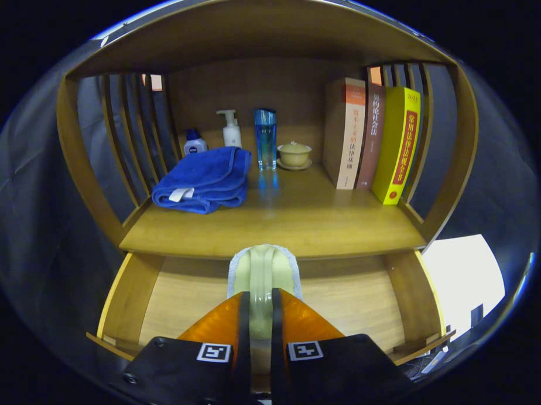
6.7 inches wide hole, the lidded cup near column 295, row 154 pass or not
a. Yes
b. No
a
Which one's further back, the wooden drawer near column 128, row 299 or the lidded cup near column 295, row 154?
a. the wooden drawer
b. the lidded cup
b
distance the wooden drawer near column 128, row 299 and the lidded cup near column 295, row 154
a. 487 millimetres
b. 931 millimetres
a
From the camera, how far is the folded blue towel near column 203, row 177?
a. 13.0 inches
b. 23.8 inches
a
